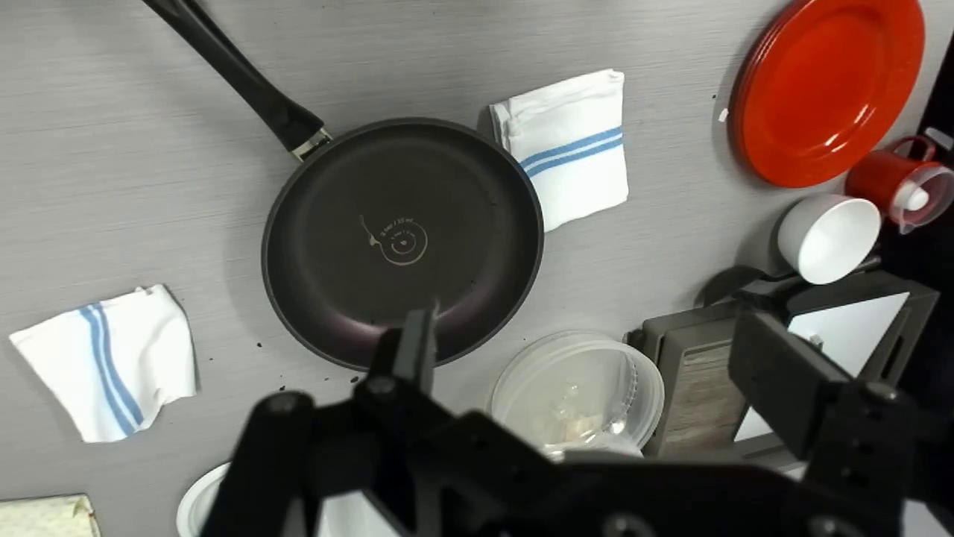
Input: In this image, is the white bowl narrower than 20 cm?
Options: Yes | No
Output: Yes
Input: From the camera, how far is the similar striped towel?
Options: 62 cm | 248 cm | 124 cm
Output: 62 cm
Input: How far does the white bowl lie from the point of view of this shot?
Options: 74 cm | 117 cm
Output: 74 cm
